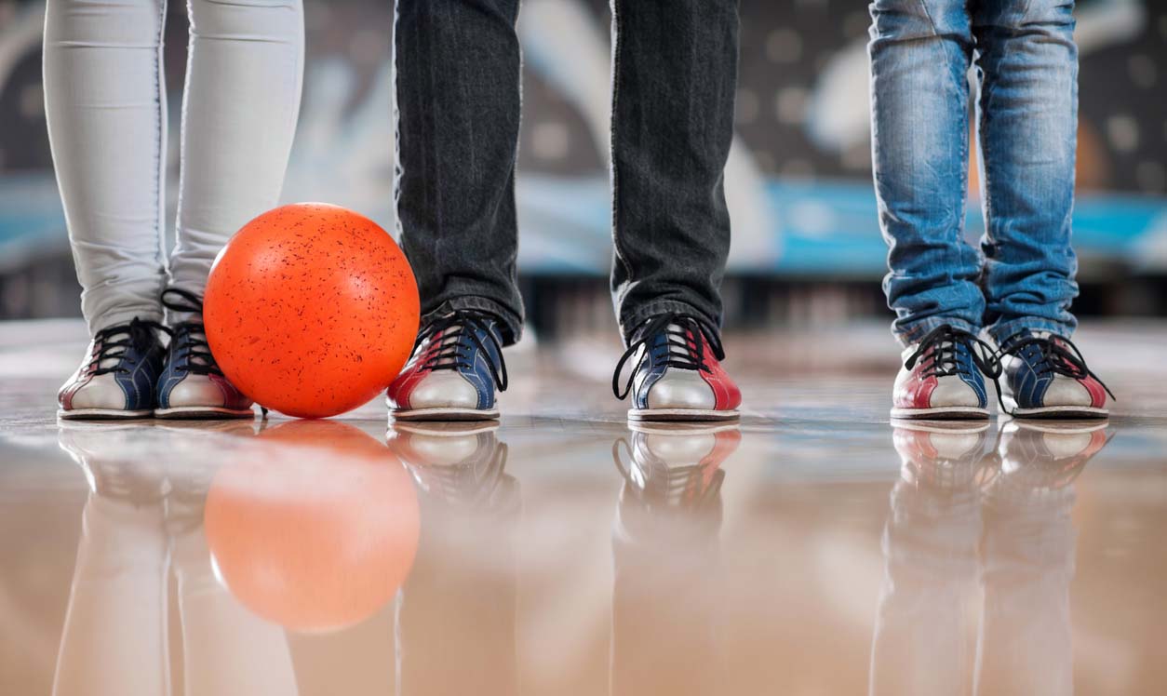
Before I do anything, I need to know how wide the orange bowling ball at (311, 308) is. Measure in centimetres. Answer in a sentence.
The orange bowling ball at (311, 308) is approximately 21.1 centimetres in width.
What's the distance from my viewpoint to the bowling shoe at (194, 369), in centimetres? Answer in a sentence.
The depth of the bowling shoe at (194, 369) is 150.8 centimetres.
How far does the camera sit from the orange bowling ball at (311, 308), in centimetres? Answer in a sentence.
The orange bowling ball at (311, 308) sits 139.7 centimetres from the camera.
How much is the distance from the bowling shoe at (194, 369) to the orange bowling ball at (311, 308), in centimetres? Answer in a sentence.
Between the bowling shoe at (194, 369) and the orange bowling ball at (311, 308), the distance is 19.1 centimetres.
